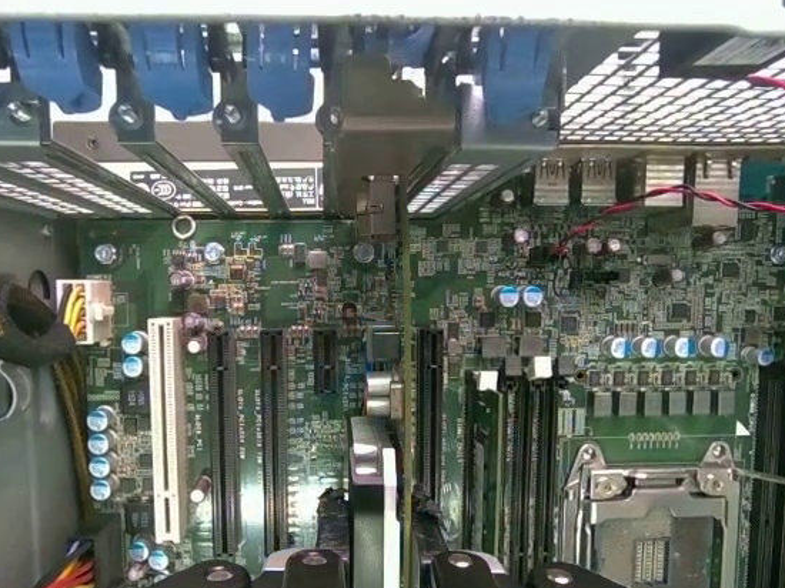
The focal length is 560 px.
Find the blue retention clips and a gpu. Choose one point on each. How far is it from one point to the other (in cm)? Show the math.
Blue retention clips: pixel (163, 64), depth: about 9.6 cm
Gpu: pixel (374, 491), depth: about 12.9 cm
Difference in the image plane: about 9.0 cm
Depth difference = 12.9 - 9.6 = 3.3 cm
Distance = sqrt(difference in the image plane^2 + depth difference^2) = sqrt(9.0^2 + 3.3^2) = 9.6 cm
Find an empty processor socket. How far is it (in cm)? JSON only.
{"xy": [650, 535], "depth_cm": 23.4}
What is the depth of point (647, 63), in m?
0.12
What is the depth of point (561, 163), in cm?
20.3
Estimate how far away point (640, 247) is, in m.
0.23
